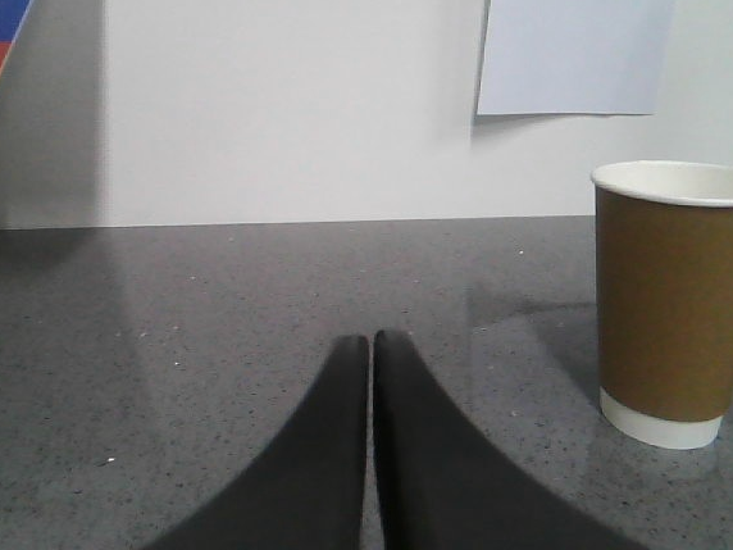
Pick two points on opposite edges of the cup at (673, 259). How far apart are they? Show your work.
Physical size ≈ 14.7 cm
Endpoints: (633, 437), (696, 162)
Apparent size = √((696 − 633)² + (437 − 162)²) = 282 px
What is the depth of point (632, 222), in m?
0.292
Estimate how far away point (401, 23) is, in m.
0.637
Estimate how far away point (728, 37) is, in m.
0.664
